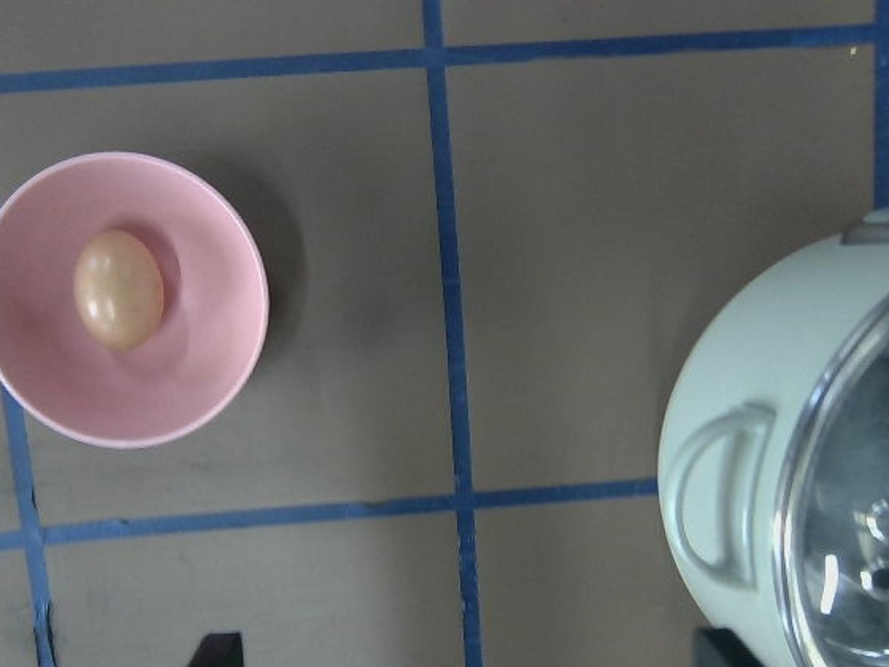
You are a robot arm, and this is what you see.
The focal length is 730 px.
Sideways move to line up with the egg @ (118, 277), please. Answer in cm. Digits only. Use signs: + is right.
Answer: -16
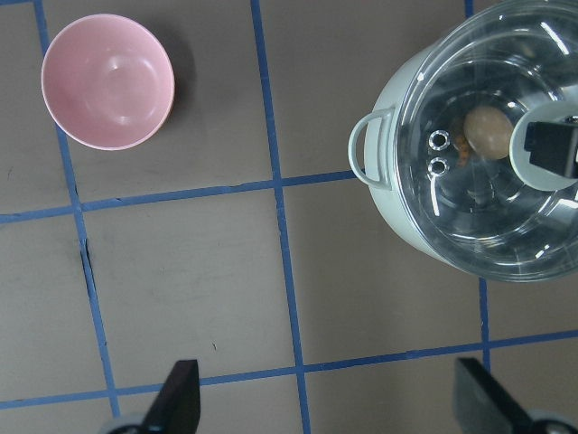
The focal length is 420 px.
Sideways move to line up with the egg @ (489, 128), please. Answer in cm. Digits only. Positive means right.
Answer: 19
